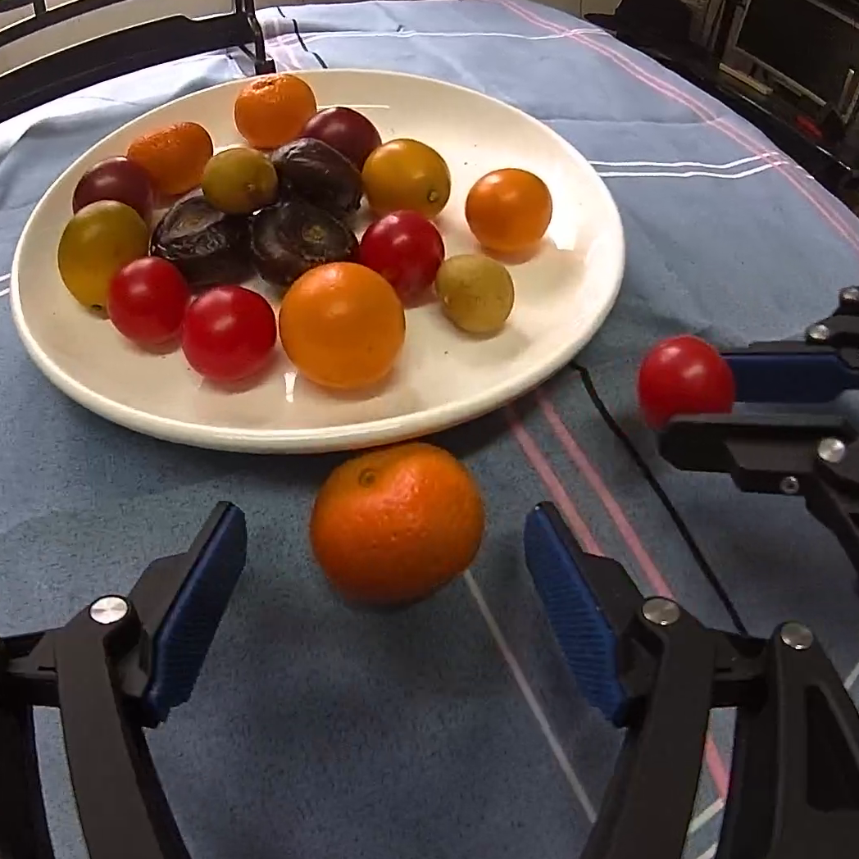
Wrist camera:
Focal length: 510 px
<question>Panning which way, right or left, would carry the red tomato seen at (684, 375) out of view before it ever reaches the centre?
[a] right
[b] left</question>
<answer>[b]</answer>
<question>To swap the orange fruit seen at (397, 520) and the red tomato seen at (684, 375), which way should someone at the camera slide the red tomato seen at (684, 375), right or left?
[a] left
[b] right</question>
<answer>[a]</answer>
